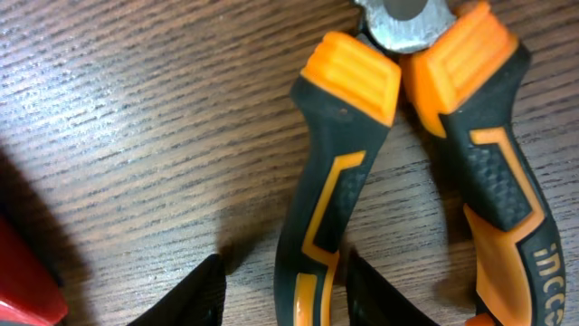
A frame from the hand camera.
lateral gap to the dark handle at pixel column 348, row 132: 0.013 metres to the right.
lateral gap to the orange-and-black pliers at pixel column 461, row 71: 0.034 metres to the right.
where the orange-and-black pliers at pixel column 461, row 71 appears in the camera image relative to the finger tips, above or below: Above.
